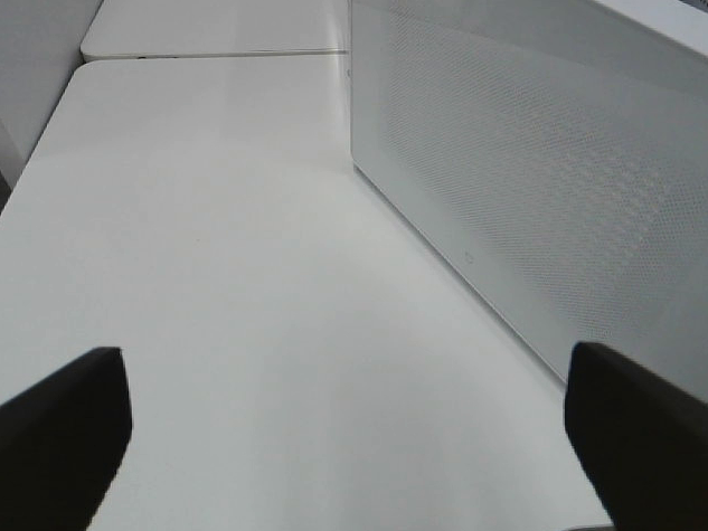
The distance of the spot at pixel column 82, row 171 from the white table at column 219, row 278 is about 20 centimetres.
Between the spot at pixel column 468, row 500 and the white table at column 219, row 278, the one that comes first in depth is the spot at pixel column 468, row 500.
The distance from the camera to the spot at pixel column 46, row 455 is 9 centimetres.
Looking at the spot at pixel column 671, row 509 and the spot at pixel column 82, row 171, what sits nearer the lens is the spot at pixel column 671, row 509.
